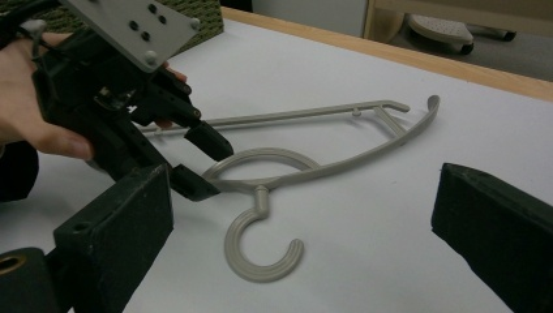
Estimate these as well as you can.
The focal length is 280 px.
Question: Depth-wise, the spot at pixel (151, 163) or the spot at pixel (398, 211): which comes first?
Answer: the spot at pixel (151, 163)

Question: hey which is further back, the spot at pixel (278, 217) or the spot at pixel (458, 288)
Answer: the spot at pixel (278, 217)

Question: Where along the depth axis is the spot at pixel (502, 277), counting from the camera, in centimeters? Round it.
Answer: 7 cm

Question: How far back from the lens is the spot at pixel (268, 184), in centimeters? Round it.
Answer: 27 cm

